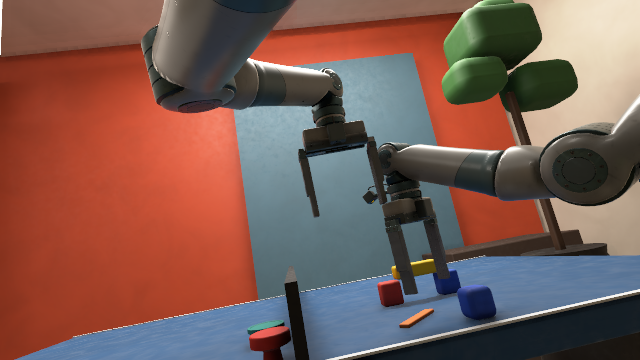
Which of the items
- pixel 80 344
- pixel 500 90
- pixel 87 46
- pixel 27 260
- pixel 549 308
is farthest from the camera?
pixel 87 46

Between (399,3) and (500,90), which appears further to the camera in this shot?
(399,3)

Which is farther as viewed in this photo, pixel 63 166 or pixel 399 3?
pixel 399 3

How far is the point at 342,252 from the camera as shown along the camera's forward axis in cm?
275.8

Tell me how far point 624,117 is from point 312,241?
2.48m

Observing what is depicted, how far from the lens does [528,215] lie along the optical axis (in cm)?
308.1

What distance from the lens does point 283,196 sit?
9.269 ft

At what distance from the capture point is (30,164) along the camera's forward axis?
280.5 cm

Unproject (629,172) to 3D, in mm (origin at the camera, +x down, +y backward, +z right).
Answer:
(-9, -387, 365)

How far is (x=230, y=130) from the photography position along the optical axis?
9.928ft

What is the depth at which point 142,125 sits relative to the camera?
2967 millimetres

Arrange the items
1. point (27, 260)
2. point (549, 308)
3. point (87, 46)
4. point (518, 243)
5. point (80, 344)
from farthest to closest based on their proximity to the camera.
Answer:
1. point (87, 46)
2. point (27, 260)
3. point (518, 243)
4. point (80, 344)
5. point (549, 308)

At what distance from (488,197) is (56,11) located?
4.02m

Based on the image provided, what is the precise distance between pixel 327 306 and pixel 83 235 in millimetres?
2592

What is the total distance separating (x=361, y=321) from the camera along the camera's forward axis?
0.74 m

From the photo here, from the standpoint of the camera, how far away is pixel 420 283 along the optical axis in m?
1.16

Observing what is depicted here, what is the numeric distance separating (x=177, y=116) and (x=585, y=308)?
312.5 cm

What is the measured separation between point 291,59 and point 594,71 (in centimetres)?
247.6

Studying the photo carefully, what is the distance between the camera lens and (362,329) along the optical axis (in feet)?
2.20

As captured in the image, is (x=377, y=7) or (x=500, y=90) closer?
(x=500, y=90)

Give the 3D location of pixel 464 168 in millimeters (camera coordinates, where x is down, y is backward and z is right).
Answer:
(-20, -558, 245)

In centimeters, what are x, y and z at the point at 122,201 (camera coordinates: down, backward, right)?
(18.3, -279.9, -168.2)

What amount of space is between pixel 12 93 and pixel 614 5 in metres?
4.80
